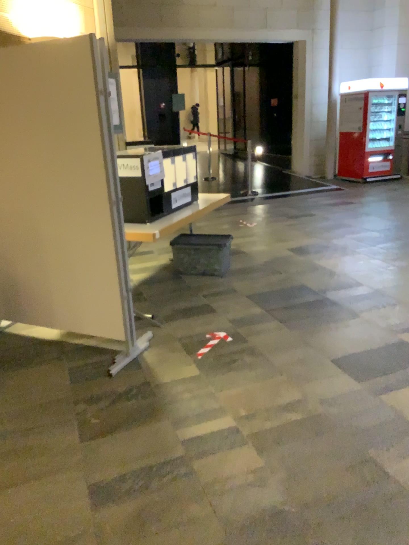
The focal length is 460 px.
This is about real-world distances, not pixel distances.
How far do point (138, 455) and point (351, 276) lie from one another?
2813mm

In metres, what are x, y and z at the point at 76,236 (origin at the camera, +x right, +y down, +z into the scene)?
(-0.80, -0.19, 2.87)

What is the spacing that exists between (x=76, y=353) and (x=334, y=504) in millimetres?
1936

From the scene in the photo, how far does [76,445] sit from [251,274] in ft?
8.50

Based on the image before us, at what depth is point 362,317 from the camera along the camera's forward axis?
3432mm

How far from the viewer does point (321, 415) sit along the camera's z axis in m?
2.34

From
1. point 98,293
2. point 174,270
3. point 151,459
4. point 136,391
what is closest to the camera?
point 151,459

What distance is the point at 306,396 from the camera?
2504 millimetres

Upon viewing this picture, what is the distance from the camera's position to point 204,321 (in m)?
3.52

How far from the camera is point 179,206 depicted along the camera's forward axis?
3949mm

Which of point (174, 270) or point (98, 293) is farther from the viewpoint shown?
point (174, 270)

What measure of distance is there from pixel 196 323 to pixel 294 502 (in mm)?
1792

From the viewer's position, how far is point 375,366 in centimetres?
277

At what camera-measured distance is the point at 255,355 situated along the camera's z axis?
9.73 feet

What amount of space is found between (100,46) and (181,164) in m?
1.61

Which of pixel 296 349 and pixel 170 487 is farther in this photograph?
pixel 296 349

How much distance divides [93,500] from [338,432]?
1.17 meters

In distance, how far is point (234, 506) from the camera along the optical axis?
181 cm

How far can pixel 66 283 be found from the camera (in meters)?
3.04

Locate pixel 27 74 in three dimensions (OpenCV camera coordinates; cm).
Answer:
(-103, -112, 267)

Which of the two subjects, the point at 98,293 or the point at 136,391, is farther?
the point at 98,293

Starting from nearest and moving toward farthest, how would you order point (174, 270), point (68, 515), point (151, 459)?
point (68, 515), point (151, 459), point (174, 270)

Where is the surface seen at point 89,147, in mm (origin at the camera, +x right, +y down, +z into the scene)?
(-660, -692, 2633)
